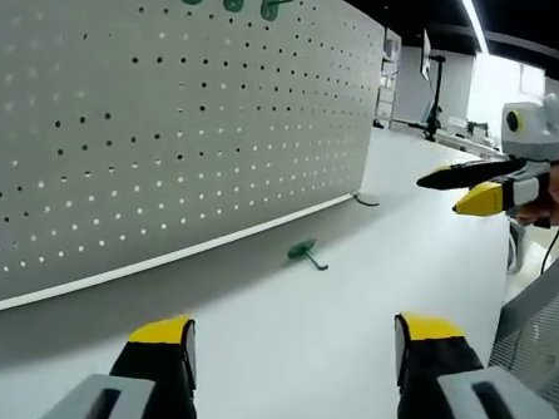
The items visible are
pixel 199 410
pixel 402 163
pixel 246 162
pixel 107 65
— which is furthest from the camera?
pixel 402 163

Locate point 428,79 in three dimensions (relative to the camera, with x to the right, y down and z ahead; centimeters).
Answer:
(134.9, -117.4, 193.3)

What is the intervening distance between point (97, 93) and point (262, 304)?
0.265m

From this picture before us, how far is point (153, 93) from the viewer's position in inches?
8.70

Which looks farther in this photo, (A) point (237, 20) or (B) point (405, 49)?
(B) point (405, 49)

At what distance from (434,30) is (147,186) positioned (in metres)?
5.697

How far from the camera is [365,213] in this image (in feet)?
1.596

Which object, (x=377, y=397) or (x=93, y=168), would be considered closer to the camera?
(x=377, y=397)

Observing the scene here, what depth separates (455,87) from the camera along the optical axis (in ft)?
13.479

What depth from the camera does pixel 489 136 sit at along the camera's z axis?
3.400 meters

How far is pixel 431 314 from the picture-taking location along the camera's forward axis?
0.835 feet

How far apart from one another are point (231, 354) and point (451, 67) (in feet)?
20.047

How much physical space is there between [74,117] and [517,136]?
445 mm

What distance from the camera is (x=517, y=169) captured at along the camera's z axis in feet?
0.705

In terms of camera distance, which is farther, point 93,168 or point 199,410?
point 93,168

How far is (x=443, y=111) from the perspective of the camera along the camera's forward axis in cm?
442.1

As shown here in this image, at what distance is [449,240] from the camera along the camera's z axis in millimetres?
410

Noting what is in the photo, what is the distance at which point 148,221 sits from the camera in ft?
0.894

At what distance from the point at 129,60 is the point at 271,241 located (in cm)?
29.2

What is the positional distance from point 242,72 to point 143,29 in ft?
0.418

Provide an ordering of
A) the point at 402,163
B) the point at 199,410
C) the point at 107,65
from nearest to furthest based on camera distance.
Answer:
the point at 199,410
the point at 107,65
the point at 402,163

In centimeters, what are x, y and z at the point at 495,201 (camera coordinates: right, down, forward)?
(18.0, -0.4, 16.7)

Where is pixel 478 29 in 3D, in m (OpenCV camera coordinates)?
(3.087, -2.784, 2.524)
